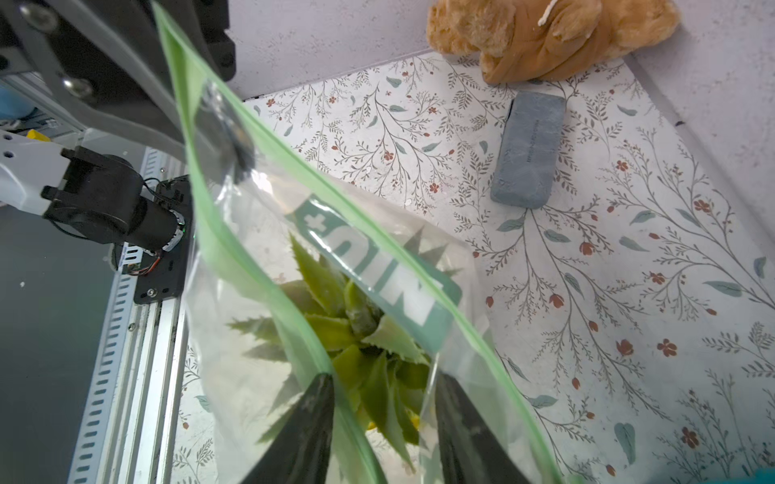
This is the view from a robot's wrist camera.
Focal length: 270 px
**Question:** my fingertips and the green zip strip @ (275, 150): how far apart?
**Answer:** 8.4cm

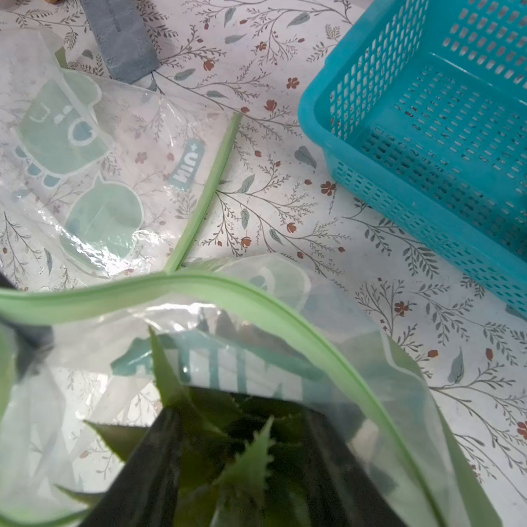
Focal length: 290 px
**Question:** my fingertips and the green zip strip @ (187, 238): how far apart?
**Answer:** 26.6cm

